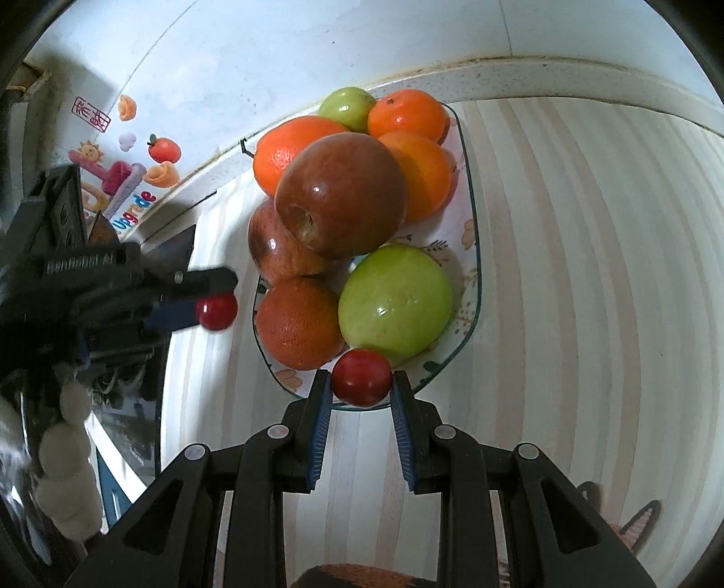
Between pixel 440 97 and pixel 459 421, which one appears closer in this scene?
pixel 459 421

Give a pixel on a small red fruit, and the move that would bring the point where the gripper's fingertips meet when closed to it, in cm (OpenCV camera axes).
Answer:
(362,379), offset (0.0, -0.7, -1.8)

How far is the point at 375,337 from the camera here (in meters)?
0.129

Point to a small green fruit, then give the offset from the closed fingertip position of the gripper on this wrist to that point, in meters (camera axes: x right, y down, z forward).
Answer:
[348, 108], offset (-0.011, -0.204, 0.063)

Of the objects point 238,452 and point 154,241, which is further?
point 154,241

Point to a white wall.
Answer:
[271,54]

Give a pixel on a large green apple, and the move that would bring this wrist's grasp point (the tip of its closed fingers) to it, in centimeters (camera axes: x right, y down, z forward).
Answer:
[396,301], offset (1.5, -3.9, -0.6)

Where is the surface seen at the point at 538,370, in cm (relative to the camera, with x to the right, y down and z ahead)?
(10.1, 3.6, 13.2)

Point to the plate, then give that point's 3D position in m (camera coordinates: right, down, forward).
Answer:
(473, 271), at (0.060, -0.019, 0.139)

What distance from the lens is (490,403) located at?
139 millimetres

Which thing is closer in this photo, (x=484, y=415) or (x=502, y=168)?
(x=484, y=415)

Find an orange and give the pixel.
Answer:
(298, 329)

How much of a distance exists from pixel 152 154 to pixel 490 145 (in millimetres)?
440

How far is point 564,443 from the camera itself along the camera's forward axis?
4.38 inches

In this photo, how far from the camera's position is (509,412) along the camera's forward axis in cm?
13.3

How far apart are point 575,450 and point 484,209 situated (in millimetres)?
167

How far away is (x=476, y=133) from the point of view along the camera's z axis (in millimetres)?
195

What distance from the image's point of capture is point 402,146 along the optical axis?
0.474 feet

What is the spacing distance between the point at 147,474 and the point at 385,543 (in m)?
0.352

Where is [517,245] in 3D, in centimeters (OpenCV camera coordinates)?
(10.1, -4.0, 15.7)

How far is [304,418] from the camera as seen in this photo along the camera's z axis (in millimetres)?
84

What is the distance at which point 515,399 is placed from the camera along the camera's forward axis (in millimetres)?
133
